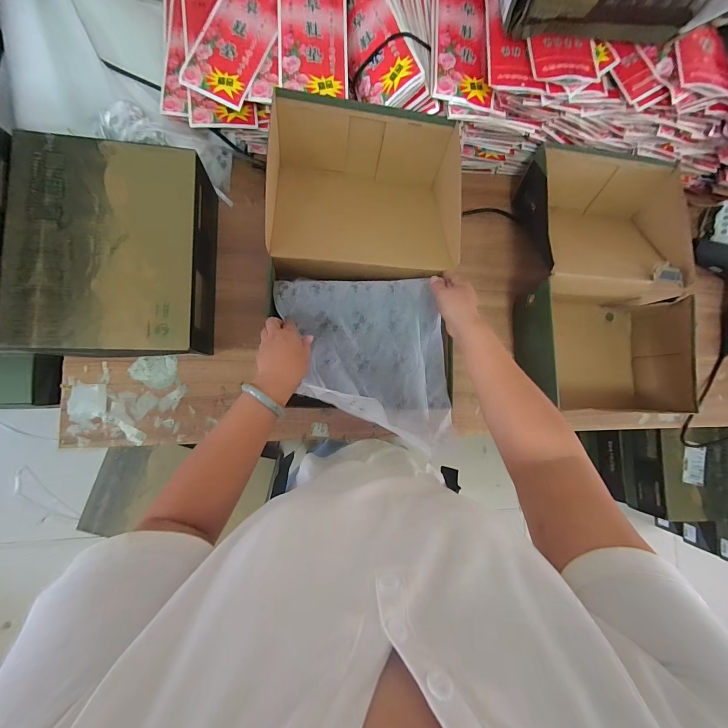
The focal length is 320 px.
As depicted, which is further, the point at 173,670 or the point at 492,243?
the point at 492,243

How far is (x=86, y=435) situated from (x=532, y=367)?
0.860 meters

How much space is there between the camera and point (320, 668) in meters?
0.161

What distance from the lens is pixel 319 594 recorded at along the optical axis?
0.636 feet

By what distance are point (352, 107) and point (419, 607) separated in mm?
710

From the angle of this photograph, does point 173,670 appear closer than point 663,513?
Yes

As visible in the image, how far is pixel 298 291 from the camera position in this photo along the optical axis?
21.10 inches

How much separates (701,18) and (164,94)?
35.63 inches

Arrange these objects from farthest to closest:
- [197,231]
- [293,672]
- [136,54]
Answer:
1. [136,54]
2. [197,231]
3. [293,672]

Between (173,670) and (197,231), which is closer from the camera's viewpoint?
(173,670)

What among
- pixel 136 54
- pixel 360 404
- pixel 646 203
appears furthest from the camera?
pixel 646 203

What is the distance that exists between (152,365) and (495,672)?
0.660m

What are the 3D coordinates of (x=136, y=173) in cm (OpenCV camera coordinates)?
(-35.1, -29.3, 49.1)

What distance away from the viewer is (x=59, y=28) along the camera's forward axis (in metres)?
0.557

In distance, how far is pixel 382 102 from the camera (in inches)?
22.51

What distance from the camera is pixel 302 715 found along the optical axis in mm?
146

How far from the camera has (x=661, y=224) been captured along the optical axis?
2.264 feet

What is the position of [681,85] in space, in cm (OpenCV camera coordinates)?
(53.8, -47.1, 54.0)

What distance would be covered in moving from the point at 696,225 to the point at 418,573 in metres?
1.122

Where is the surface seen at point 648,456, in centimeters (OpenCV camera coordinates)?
(93.9, 30.5, 105.3)

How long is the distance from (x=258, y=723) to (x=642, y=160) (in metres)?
1.059

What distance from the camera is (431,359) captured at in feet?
1.842

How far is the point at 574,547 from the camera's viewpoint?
0.268 m
